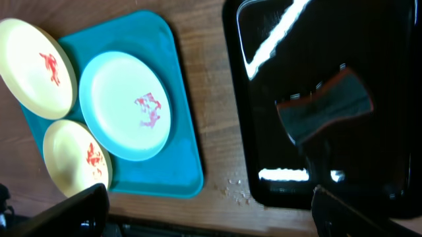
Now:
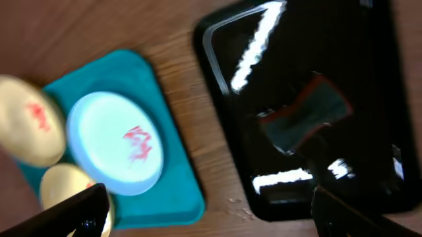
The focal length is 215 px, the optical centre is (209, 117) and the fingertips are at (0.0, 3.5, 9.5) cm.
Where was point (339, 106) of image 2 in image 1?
[362, 101]
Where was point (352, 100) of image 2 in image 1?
[376, 97]
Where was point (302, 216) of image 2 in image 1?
[299, 207]
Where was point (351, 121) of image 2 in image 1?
[370, 119]
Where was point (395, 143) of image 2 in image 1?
[410, 149]
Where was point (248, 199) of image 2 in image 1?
[249, 183]
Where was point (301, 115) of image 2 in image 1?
[321, 105]
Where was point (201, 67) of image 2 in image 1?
[226, 42]
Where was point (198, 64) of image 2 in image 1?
[224, 39]
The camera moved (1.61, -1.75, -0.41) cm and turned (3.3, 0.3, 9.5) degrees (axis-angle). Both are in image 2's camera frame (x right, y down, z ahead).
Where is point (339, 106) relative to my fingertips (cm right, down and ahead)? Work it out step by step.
Same point in image 1: (362, 101)
Lens distortion: small
With the camera's turn undone = (362, 101) rotated by (-3.3, -0.3, -9.5) degrees = (356, 89)
Parallax in x = 356 - 339 = 17 px
Pixels from centre = 356 - 209 = 147 px
Depth = (focal length * move right - pixels from centre * move ahead) / parallax = (215 * 1.61 - 147 * (-0.41)) / 17 = (346.15 - (-60.27)) / 17 = 406.42 / 17 = 23.9 cm
Right of the camera ~ 14.7 cm
Down from the camera ~ -1.2 cm
Offset = (right, down, depth) - fingertips = (14.7, -1.2, 23.9) - (0.0, 3.5, 9.5) = (14.7, -4.7, 14.4) cm
Would closing now pinch that exact spot? no
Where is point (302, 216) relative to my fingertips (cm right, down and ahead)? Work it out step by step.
Same point in image 1: (299, 207)
Lens distortion: small
With the camera's turn undone = (299, 207) rotated by (-3.3, -0.3, -9.5) degrees = (315, 205)
Parallax in x = 315 - 302 = 13 px
Pixels from centre = 315 - 209 = 106 px
Depth = (focal length * move right - pixels from centre * move ahead) / parallax = (215 * 1.61 - 106 * (-0.41)) / 13 = (346.15 - (-43.46)) / 13 = 389.61 / 13 = 30.0 cm
Right of the camera ~ 13.2 cm
Down from the camera ~ 14.1 cm
Offset = (right, down, depth) - fingertips = (13.2, 14.1, 30.0) - (0.0, 3.5, 9.5) = (13.2, 10.6, 20.5) cm
Would closing now pinch that exact spot? no
